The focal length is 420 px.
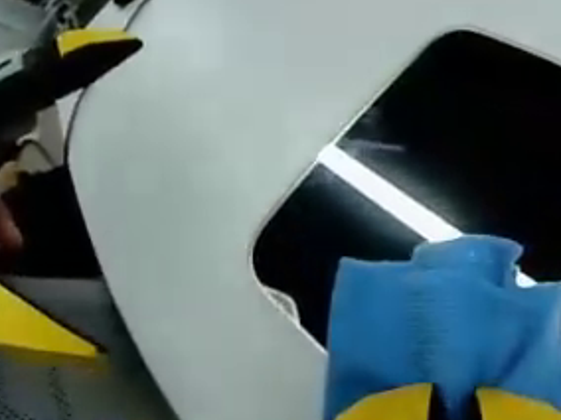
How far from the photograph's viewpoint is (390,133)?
17.6cm

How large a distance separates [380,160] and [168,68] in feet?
0.73

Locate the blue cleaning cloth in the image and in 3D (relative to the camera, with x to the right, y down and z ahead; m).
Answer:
(447,322), at (0.045, 0.032, 0.106)

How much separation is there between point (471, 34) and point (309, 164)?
4.06 inches

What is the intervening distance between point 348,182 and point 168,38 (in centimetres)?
26.5

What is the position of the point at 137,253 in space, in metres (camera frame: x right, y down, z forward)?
(-0.089, 0.025, 0.243)

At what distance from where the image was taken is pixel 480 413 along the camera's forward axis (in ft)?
0.27

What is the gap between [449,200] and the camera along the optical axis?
5.87 inches

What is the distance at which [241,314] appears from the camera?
18.5 centimetres

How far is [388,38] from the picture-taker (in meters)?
0.21

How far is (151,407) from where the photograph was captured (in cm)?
19.2

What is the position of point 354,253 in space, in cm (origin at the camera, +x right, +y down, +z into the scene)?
(2.9, 1.7, 16.2)

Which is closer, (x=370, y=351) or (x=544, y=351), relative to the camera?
(x=544, y=351)

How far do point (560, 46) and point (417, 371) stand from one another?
16.4cm

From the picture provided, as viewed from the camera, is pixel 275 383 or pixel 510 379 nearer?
pixel 510 379

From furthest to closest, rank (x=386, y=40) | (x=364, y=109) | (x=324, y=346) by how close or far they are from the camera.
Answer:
1. (x=386, y=40)
2. (x=364, y=109)
3. (x=324, y=346)

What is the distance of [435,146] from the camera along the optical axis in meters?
0.16

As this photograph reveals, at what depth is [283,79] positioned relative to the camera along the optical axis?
0.24 m
